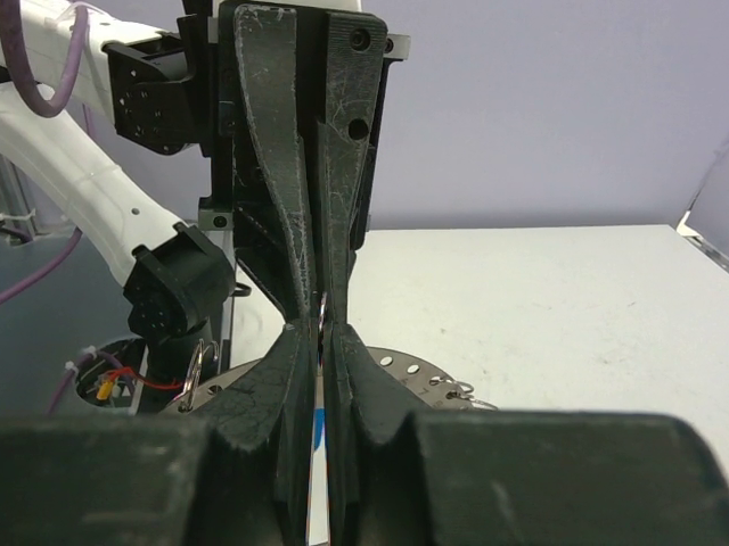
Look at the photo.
Tell me the distance from the camera to the spot at pixel x=526, y=233. (in m) Answer in a sentence.
Answer:
I'd estimate 0.792 metres.
How far is the spot at pixel x=101, y=278 from where the picture was taken, in m? Tell me briefly.
Answer:
0.598 metres, roughly.
Checking: how far is the spot at pixel x=171, y=269 from the spot at pixel x=526, y=233, in m? Tell me briefly.
Answer:
Around 0.573 metres.
Camera-to-spot at pixel x=193, y=303 range, in m? Tell me briefly.
Answer:
Approximately 0.403 metres.
How far are the spot at pixel x=101, y=278 and the spot at pixel x=33, y=127 from each other, in m? Tell me briefly.
Answer:
Around 0.248 metres.
Give me the difference in range between the spot at pixel x=433, y=66 and the spot at pixel x=171, y=269, the first being farther. (in m) Answer in a sentence.
Answer:
My estimate is 0.249 metres.
Depth order question: does the spot at pixel x=472, y=257 come after the spot at pixel x=33, y=127 going away from the camera? Return a boolean.
Answer:
True
